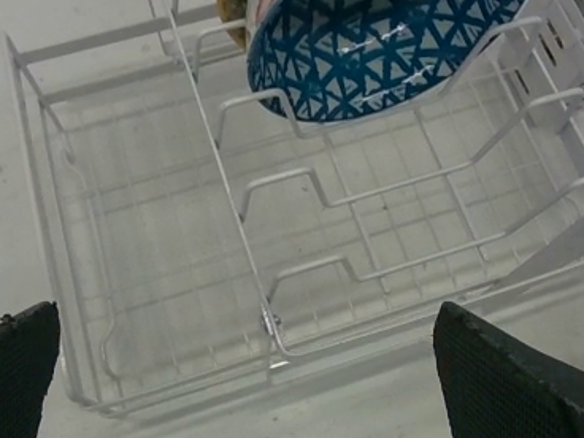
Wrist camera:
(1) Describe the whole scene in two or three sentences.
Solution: A white wire rack with a grid base and bent wire dividers sits on a light-coloured surface. A dish with a blue and white triangle pattern rests in it near the top of the view, with part of a brownish item beside it. Two dark, textured gripper fingers show at the lower left and lower right.
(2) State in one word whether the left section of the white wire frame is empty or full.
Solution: Empty
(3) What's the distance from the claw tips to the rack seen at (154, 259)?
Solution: Approximately 14.4 inches
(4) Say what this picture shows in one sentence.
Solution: A white wire dish rack on a pale surface holds a blue and white patterned dish, with dark gripper fingers visible at the lower corners.
